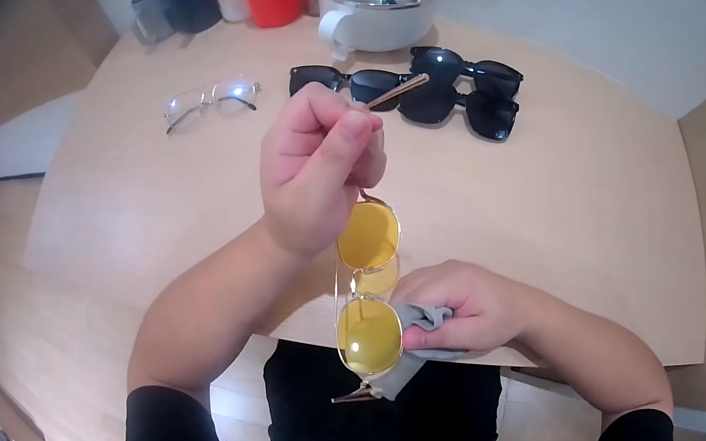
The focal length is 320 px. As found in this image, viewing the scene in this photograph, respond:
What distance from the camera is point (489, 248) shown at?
0.314 meters

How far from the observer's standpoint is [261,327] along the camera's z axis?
11.04 inches

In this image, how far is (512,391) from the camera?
929 millimetres

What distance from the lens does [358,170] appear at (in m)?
0.203

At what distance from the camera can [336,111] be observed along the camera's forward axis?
0.550ft

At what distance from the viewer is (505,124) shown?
348mm

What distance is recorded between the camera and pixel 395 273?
12.22 inches

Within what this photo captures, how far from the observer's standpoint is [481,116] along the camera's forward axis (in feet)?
1.139
